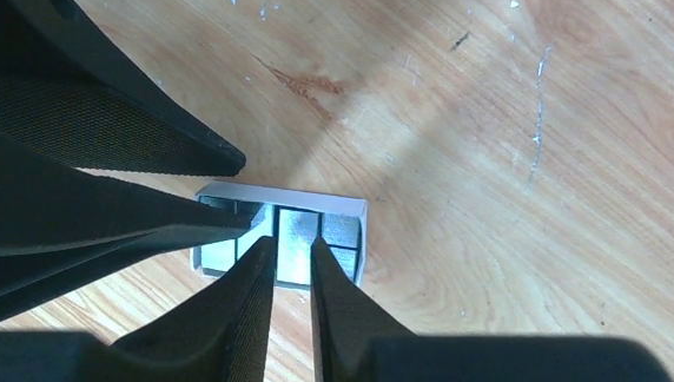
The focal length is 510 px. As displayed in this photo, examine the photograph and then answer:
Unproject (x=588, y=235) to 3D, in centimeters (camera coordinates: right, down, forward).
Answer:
(7.9, 1.4, 16.3)

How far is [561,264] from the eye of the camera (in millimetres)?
167

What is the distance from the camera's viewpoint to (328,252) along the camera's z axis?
0.420 feet

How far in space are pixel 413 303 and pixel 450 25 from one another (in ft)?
0.31

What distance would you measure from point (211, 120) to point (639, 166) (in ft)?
0.44

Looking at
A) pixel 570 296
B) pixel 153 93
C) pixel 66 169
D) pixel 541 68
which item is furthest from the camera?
pixel 570 296

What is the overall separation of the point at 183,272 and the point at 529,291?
0.406 feet

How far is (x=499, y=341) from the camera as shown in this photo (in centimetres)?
3.4

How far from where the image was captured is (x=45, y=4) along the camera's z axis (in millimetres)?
93

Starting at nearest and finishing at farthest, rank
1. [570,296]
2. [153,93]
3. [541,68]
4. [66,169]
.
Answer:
[66,169]
[153,93]
[541,68]
[570,296]

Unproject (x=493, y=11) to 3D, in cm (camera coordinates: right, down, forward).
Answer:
(4.4, -5.1, 14.4)

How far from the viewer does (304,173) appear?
0.556ft

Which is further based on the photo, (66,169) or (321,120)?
(321,120)

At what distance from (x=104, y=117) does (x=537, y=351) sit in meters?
0.11

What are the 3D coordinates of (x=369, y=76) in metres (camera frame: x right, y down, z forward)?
(0.010, -0.035, 0.155)

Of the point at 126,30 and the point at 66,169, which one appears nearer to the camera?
the point at 66,169

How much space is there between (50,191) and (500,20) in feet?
0.40

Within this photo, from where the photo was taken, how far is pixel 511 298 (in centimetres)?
17.4

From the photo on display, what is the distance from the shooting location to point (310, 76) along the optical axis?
15.8cm

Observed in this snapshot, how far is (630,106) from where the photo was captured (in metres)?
0.15

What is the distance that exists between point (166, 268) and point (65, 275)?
63mm

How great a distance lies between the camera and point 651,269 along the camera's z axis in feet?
0.54
